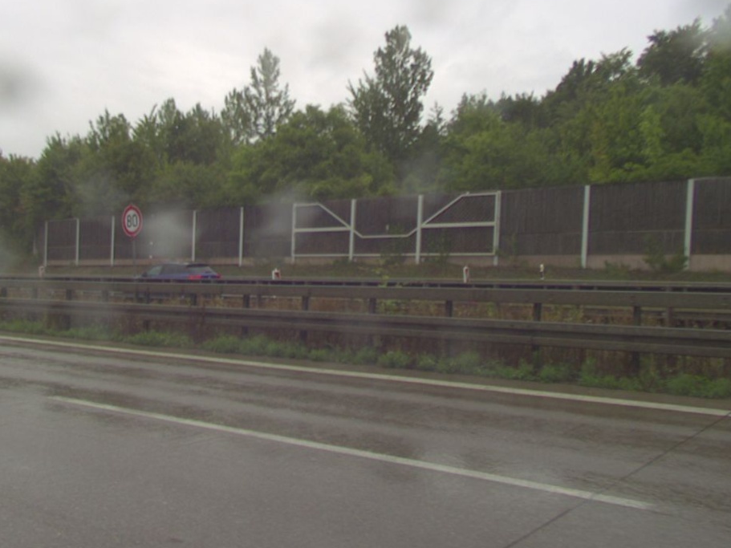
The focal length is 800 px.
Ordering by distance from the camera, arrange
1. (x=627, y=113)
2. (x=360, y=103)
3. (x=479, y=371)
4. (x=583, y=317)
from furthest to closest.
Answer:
(x=360, y=103) → (x=627, y=113) → (x=583, y=317) → (x=479, y=371)

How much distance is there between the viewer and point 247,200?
47612 millimetres

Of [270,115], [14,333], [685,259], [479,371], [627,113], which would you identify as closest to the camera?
[479,371]

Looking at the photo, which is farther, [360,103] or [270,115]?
[270,115]

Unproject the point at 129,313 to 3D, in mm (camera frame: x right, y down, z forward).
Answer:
(-4700, 772, 15479)

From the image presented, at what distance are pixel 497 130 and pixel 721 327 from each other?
31.2 meters

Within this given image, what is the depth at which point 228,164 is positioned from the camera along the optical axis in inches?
2325

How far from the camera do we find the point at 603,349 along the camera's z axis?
436 inches

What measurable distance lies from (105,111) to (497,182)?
31.2 metres

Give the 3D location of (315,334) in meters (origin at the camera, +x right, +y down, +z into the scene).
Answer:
(-0.87, 0.98, 13.47)

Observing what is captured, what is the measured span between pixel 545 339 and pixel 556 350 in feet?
2.75

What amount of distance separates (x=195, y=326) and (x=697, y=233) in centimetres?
2532

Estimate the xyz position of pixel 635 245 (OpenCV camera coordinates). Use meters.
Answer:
(10.92, -1.15, 35.04)

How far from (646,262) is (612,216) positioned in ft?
7.91

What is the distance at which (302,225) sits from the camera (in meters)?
44.4

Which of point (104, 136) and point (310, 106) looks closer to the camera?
point (310, 106)

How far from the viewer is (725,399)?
947 centimetres

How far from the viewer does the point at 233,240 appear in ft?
156

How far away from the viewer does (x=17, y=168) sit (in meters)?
64.3

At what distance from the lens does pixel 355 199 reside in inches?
1693

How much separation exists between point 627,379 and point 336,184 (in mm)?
35120

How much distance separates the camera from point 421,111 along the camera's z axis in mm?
64553
